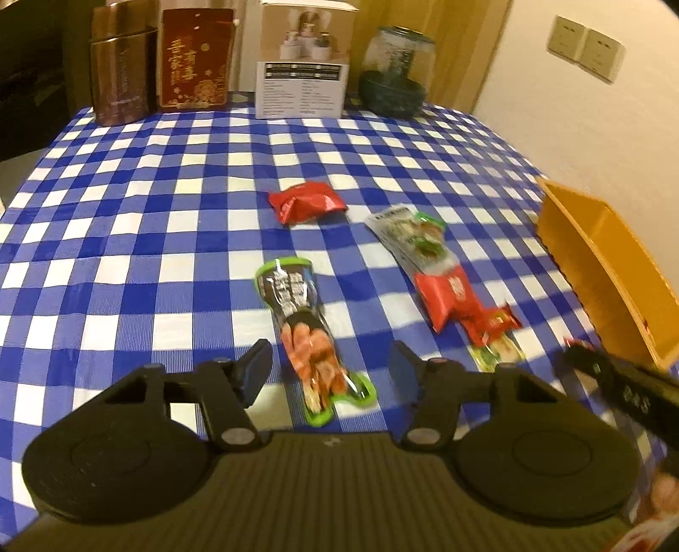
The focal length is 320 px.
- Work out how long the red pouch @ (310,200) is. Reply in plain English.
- Roughly 0.058 m.
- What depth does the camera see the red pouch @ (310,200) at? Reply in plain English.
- The camera is 0.276 m from the red pouch @ (310,200).
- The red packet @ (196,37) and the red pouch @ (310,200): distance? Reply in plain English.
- 0.317 m or so.
